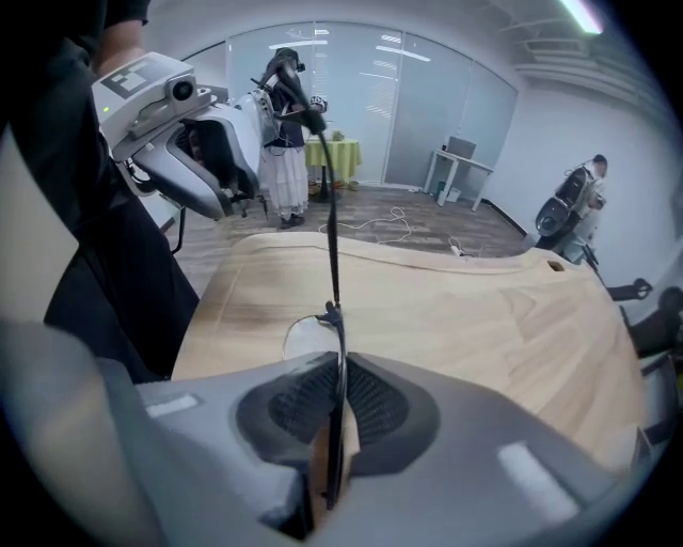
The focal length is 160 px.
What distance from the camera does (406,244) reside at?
5.038 ft

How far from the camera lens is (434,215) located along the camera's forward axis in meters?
2.038

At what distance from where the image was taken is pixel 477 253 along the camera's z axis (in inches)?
59.92

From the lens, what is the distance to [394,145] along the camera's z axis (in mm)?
2089

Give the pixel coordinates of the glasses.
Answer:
[333,246]

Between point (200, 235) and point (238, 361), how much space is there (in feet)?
7.080

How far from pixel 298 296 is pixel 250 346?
64 mm

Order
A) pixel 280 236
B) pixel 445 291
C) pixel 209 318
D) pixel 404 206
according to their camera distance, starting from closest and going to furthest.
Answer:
pixel 209 318 < pixel 445 291 < pixel 280 236 < pixel 404 206

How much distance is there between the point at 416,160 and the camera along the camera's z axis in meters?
2.252

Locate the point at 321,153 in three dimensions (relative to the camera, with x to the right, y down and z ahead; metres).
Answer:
(-0.213, -1.165, 1.358)

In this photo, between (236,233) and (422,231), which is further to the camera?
(422,231)

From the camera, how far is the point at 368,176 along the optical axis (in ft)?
8.097

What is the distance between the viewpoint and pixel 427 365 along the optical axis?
11.3cm

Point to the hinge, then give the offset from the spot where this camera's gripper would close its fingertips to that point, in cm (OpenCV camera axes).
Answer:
[333,313], offset (-0.2, -1.6, 3.5)

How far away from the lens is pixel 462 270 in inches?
7.39

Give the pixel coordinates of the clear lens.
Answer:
[302,340]

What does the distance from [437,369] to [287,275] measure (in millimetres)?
171

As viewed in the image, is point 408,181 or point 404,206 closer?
point 404,206

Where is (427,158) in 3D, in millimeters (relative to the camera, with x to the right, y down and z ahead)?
(1425, -1928, 2212)

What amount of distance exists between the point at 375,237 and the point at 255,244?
4.831 feet
